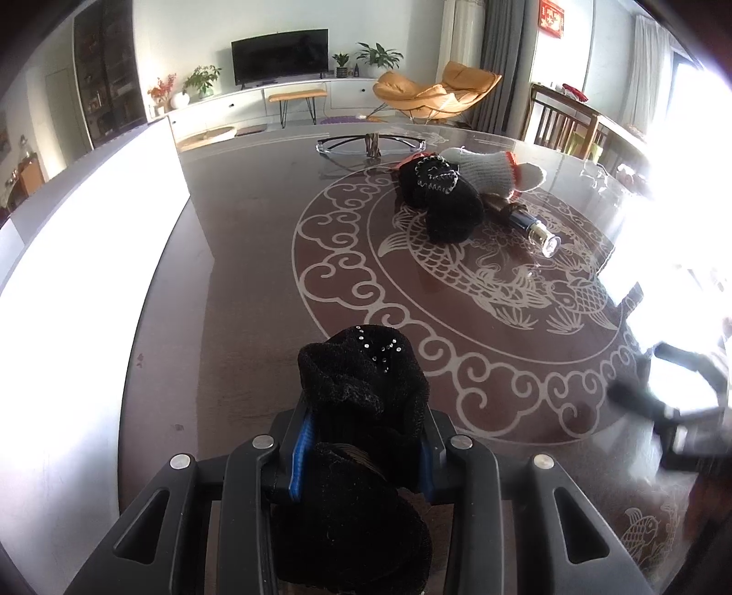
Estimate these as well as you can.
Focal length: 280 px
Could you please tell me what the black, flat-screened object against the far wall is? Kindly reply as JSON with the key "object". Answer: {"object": "television"}
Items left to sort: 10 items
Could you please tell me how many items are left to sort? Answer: There are 10 items left to sort.
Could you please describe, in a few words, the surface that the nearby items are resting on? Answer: A glossy, dark brown patterned table
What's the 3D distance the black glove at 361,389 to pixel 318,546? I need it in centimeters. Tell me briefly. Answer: Approximately 5.6 centimeters.
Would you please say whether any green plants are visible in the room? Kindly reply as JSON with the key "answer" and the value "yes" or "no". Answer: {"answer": "yes"}
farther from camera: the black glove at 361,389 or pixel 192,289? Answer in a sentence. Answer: Pixel 192,289 lies farther out.
